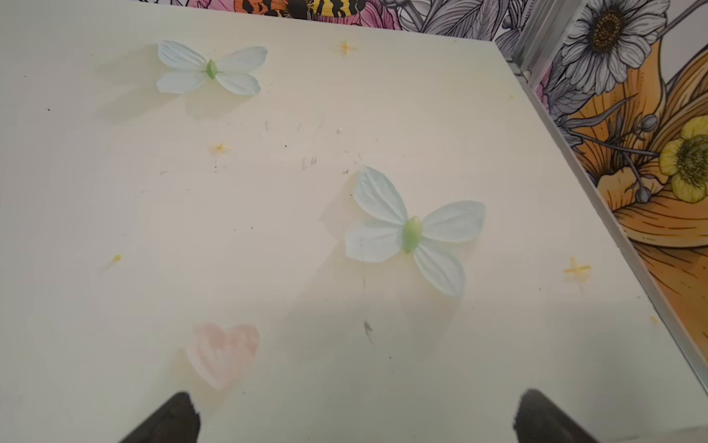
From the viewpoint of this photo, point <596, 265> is 10 inches away.
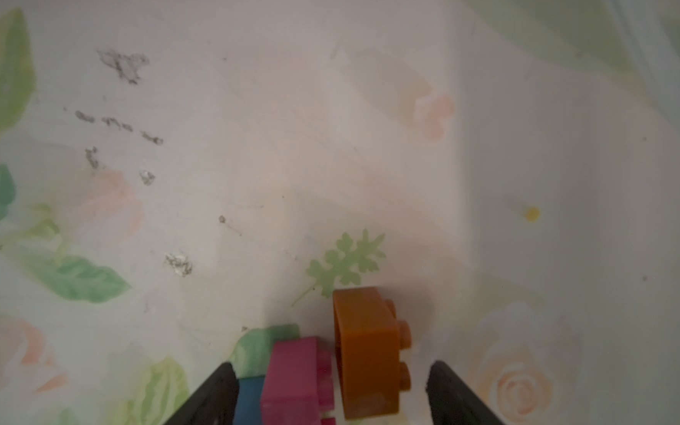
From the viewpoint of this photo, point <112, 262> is 4 inches away.
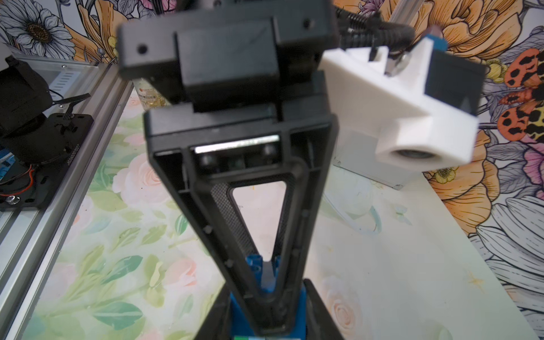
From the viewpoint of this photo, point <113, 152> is 14 inches away.
